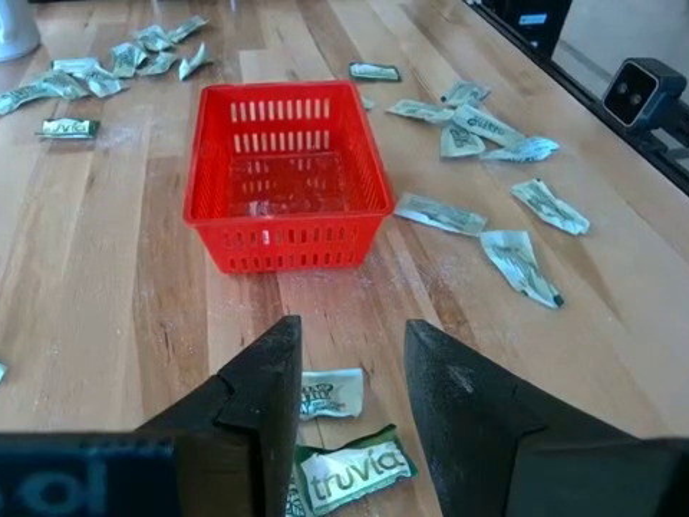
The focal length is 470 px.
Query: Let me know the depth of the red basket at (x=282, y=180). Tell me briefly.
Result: Seen from the camera, the red basket at (x=282, y=180) lies at a depth of 0.354 m.
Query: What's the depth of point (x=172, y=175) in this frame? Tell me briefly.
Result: The camera is separated from point (x=172, y=175) by 0.356 m.
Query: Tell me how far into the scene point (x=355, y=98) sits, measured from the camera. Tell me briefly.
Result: Point (x=355, y=98) sits 0.329 m from the camera.
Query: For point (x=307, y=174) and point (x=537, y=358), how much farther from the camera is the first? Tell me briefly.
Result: In this image, point (x=307, y=174) is behind point (x=537, y=358) by roughly 0.102 m.
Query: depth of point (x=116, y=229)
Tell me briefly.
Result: The distance between the lens and point (x=116, y=229) is 0.313 m.
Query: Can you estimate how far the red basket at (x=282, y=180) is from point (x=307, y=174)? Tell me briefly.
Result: The vector from point (x=307, y=174) to the red basket at (x=282, y=180) has a length of 0.021 m.
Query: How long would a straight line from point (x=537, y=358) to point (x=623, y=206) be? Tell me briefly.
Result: Straight-line distance, point (x=537, y=358) to point (x=623, y=206): 0.166 m.
